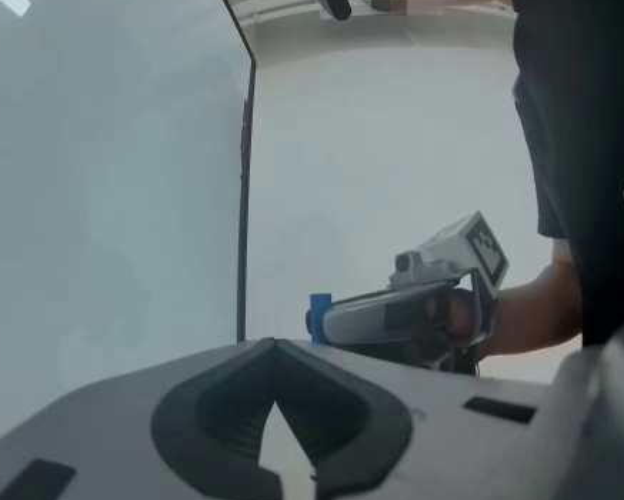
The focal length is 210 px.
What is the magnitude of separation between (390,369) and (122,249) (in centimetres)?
16.3

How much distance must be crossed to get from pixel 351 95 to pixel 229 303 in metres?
1.19

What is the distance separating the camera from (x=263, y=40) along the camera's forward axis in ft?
4.06

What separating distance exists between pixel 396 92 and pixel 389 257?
87.8 cm

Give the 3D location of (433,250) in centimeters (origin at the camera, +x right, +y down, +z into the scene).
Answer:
(12.2, 0.2, 20.8)

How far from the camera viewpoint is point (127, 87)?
0.10 metres

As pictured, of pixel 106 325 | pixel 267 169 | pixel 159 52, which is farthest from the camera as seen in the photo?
pixel 267 169

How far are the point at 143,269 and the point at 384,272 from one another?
2.517 ft

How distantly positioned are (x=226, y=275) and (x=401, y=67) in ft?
4.81

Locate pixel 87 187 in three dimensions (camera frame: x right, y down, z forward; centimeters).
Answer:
(-12.9, -3.5, 8.2)

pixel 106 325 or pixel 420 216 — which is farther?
pixel 420 216

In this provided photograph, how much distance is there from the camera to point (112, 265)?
3.97 inches

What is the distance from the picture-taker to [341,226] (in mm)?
842

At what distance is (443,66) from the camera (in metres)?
0.97

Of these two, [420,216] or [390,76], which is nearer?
[420,216]

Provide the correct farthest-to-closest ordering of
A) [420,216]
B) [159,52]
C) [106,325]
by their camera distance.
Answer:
[420,216], [159,52], [106,325]

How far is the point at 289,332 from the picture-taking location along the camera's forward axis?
30.88 inches

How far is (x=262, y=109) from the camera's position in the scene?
1.05 meters

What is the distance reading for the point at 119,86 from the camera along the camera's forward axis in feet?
0.30

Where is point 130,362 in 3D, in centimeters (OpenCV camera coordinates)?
(-11.8, 8.0, 10.7)

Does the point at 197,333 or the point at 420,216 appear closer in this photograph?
the point at 197,333

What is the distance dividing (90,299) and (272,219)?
821 mm

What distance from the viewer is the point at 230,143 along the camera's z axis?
273 mm
